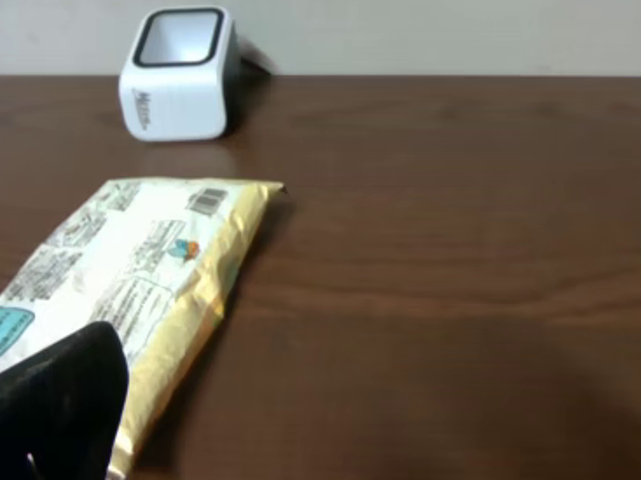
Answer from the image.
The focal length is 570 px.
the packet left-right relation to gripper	left
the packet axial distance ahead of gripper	18 centimetres
